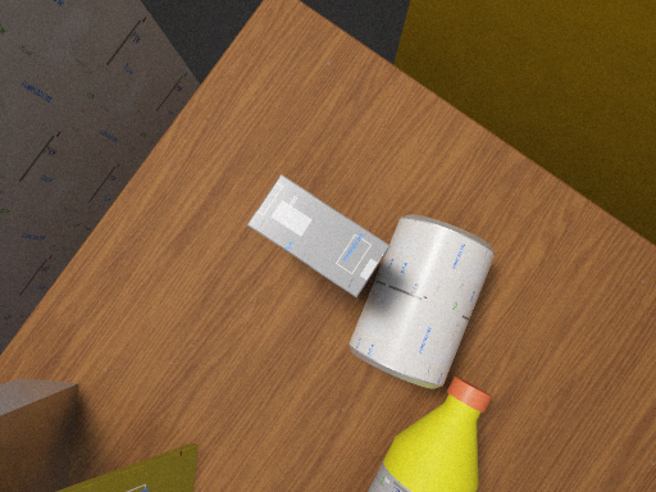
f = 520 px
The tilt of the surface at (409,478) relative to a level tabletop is 36 degrees.
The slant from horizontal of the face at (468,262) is 24 degrees.
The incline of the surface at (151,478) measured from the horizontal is 64 degrees.
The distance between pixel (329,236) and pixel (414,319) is 4.1 inches.
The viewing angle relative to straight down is 4 degrees.
